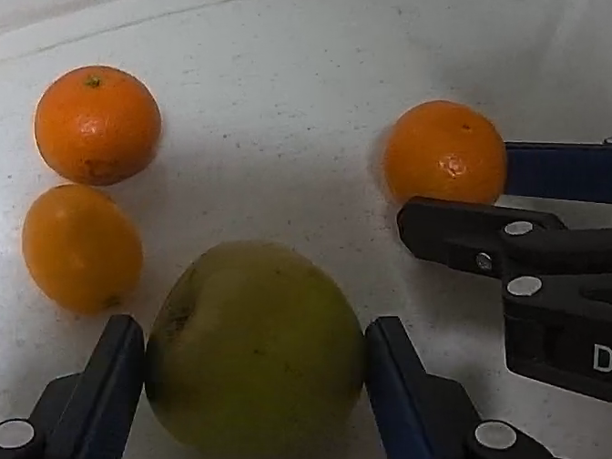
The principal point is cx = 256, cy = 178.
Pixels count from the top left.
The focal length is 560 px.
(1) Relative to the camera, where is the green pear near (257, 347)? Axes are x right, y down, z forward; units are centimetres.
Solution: [0.1, 3.0, 10.1]
